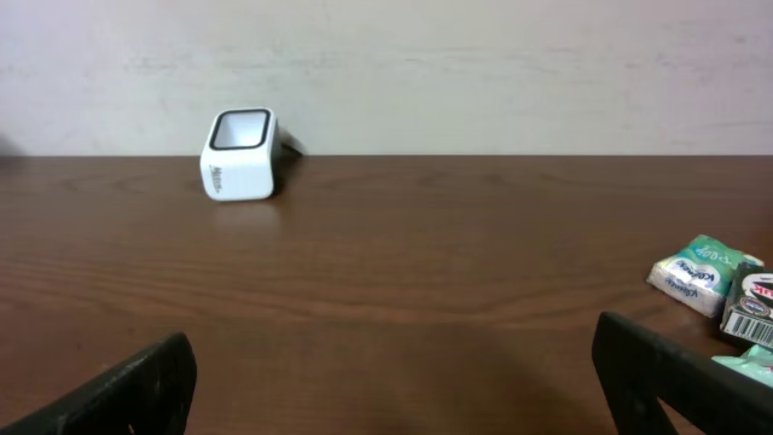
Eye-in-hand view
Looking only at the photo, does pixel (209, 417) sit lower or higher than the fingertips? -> lower
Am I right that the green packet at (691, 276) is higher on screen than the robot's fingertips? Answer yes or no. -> yes
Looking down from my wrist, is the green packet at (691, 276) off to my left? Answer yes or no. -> no
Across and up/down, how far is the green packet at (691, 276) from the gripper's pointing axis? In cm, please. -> right by 25.1 / down by 10.5
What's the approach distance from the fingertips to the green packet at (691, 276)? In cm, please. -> 19.8
